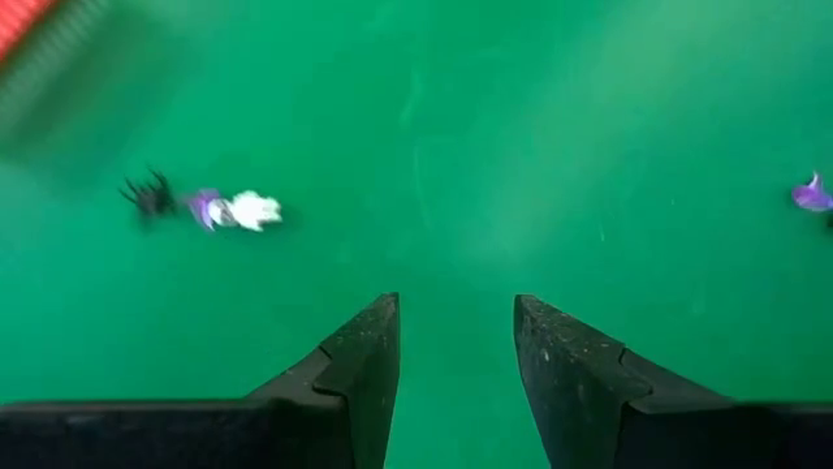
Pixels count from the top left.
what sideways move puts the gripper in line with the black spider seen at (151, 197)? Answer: 0.161 m left, more or less.
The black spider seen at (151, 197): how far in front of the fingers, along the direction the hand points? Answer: Approximately 0.131 m.
